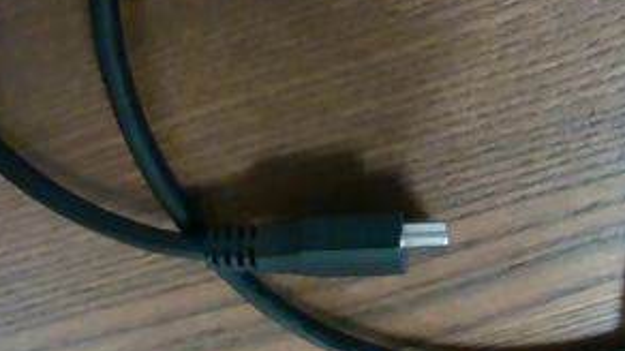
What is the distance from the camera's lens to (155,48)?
0.524 ft

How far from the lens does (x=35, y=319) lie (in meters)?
0.184

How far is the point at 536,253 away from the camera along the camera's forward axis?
157 mm

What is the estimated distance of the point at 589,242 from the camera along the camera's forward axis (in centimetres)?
15.4

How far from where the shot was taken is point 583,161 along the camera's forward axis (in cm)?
14.9

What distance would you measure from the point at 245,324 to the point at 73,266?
0.042 metres

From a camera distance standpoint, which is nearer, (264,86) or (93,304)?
(264,86)

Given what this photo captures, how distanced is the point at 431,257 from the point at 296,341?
4.0 centimetres

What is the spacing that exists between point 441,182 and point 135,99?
0.068 metres

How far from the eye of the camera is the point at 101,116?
166 mm

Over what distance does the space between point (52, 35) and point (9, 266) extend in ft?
0.187

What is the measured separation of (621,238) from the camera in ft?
0.498

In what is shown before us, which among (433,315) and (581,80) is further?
(433,315)

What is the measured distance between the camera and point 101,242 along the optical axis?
0.574 feet

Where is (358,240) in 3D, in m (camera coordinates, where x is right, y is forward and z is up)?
(0.010, 0.143, -0.013)

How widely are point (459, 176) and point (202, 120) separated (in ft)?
0.191

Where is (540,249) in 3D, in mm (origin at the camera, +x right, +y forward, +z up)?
(53, 156, -17)

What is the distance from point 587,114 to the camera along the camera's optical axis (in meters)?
0.146

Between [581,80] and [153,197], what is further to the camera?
[153,197]

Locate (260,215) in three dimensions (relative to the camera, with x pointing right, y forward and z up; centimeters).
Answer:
(-1.1, 16.6, -0.9)

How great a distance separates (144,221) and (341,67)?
5.9cm
